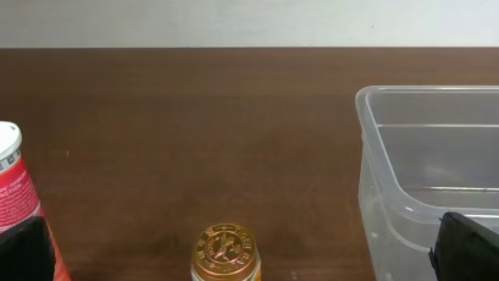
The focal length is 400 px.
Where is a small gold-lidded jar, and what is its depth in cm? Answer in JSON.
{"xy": [226, 258], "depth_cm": 23.7}
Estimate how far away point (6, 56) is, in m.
0.65
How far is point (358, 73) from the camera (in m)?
0.55
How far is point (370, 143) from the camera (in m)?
0.24
